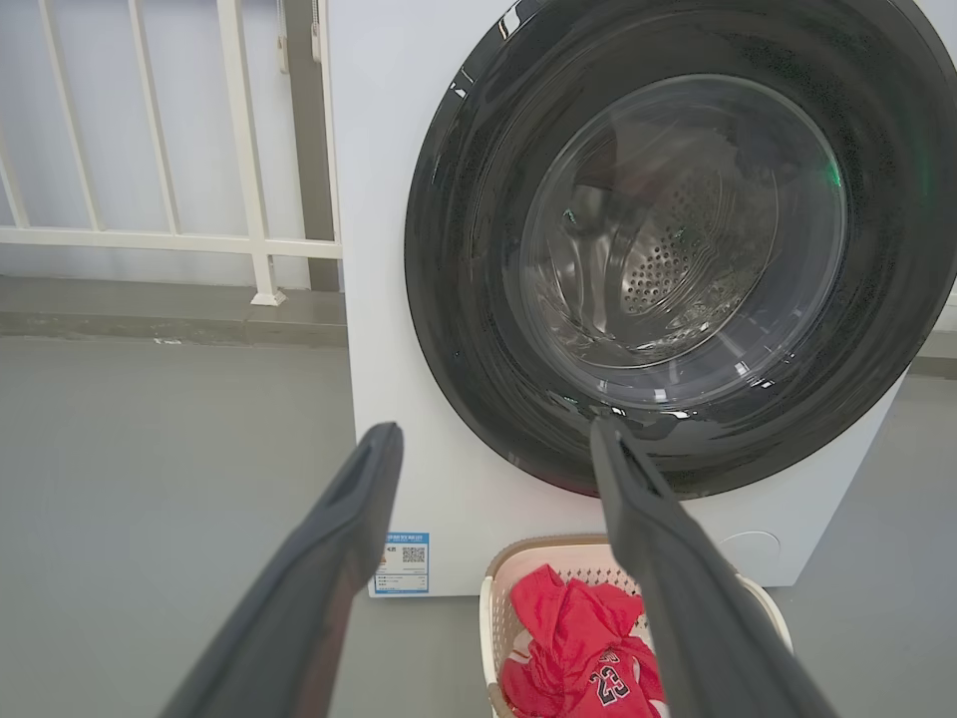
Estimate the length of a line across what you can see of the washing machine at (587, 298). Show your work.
Actual size ≈ 51.1 cm
Opposite edges: (346, 298), (945, 298)
Size in the image = 945 - 346 = 599 px
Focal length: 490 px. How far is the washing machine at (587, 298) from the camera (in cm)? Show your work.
Depth = focal length · actual size / size in the image = 490 · 51.1 / 599 = 41.8 cm
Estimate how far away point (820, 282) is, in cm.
44.9
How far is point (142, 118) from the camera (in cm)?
105.9
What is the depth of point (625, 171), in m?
0.417
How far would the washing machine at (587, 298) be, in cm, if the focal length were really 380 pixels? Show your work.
Depth = focal length · actual size / size in the image = 380 · 51.1 / 599 = 32.4 cm
